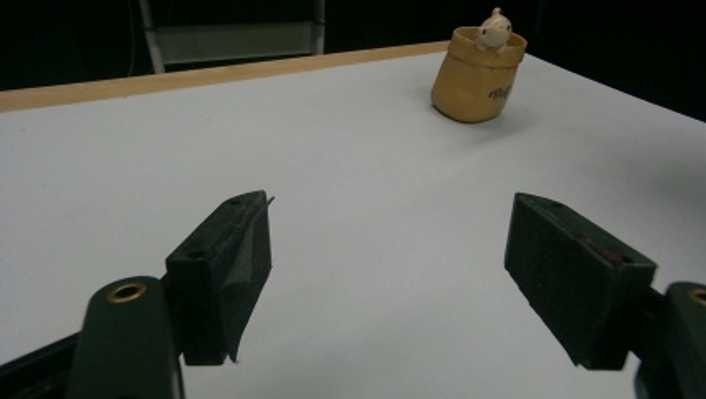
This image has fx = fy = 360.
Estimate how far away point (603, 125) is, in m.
0.416
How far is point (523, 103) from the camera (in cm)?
44.0
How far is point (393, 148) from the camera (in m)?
0.328
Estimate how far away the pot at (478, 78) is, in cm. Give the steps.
Real size: about 7.3 cm
Edges: (447, 53), (514, 78)
Apparent size = sqrt((514 - 447)^2 + (78 - 53)^2) = 72 px
Depth = focal length * real size / apparent size = 360 * 7.3 / 72 = 36.5 cm
